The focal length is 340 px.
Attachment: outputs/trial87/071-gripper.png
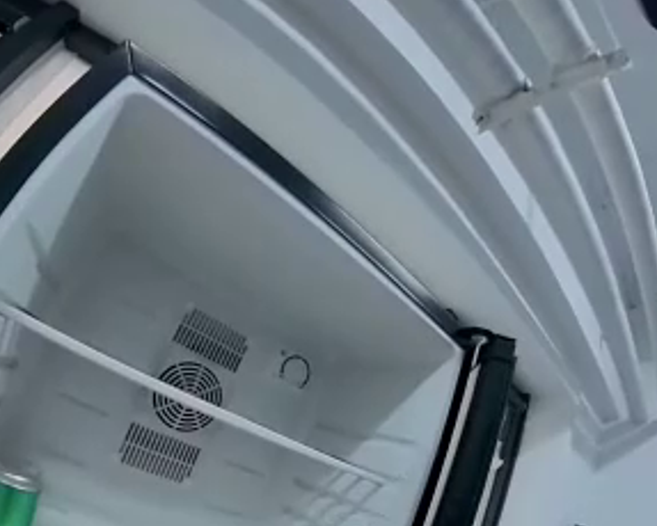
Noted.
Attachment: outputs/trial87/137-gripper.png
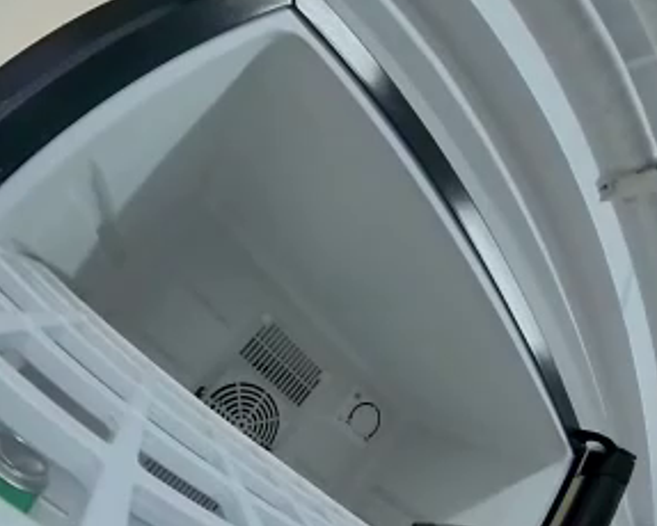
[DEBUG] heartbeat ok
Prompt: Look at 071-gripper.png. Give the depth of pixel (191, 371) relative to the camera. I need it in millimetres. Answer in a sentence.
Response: I'd estimate 359 mm.

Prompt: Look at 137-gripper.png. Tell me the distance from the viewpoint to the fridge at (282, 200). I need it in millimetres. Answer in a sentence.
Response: Its depth is about 242 mm.

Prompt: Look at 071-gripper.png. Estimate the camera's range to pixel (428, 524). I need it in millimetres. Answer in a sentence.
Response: Its depth is about 245 mm.

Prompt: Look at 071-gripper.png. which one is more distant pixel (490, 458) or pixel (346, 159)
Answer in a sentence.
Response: I think pixel (346, 159).

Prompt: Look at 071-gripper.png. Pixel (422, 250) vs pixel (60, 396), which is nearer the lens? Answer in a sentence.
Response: Pretty sure it's pixel (60, 396).

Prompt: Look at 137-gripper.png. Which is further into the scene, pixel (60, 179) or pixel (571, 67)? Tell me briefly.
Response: Pixel (571, 67).

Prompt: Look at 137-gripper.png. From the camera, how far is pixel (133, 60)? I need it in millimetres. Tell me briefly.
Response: Maybe 116 mm.

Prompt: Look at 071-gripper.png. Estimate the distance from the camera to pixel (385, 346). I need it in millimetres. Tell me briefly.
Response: Roughly 369 mm.

